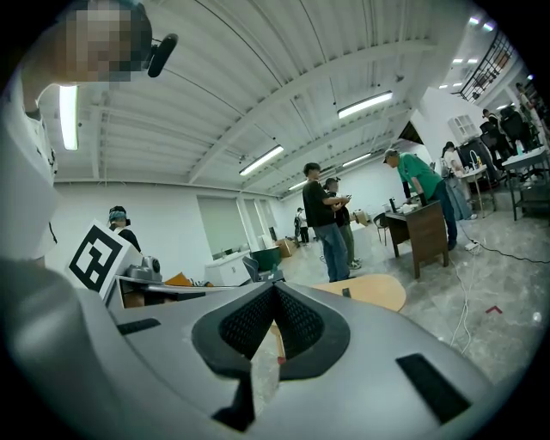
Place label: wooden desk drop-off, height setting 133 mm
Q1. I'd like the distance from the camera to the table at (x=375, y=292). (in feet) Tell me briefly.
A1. Approximately 2.1ft.

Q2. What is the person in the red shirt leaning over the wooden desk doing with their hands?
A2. The person leaning over the wooden desk is wearing a green shirt, not a red one, and seems to be reaching toward the desktop.

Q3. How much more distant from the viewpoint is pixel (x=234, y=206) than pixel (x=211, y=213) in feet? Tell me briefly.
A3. About 2.8ft.

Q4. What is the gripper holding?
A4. Nothing.

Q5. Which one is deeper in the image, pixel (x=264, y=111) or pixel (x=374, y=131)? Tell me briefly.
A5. Pixel (x=374, y=131) is further.

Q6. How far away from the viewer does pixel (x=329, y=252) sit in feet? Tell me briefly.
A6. Its depth is about 5.7ft.

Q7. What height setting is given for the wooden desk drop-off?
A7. The height setting given is 133 mm.

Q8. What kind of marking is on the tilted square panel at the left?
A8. It has a black and white square marker pattern, like a simple code tag.

